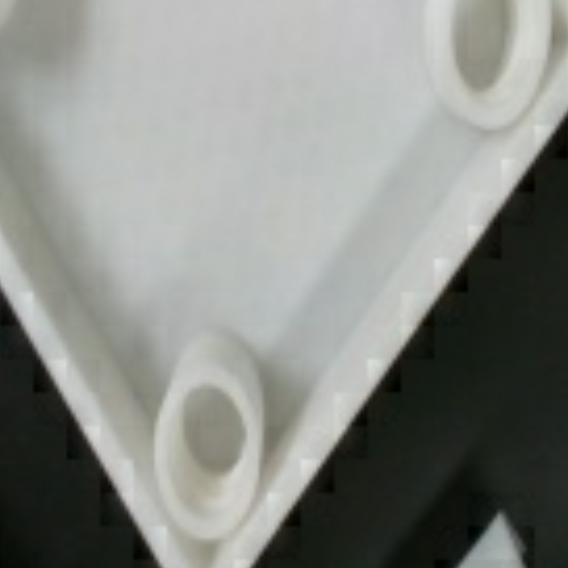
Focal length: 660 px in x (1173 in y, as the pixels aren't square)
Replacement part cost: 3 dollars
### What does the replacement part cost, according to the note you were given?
The replacement part costs 3 dollars.

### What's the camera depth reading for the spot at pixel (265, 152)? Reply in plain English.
Estimated at 224 mm.

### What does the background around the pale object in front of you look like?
It is a plain, very dark, nearly black surface.

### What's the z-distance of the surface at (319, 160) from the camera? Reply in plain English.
Approximately 224 mm.

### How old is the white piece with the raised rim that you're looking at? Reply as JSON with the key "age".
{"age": "can't tell from the photo"}

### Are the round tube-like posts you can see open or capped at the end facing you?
Open at the end

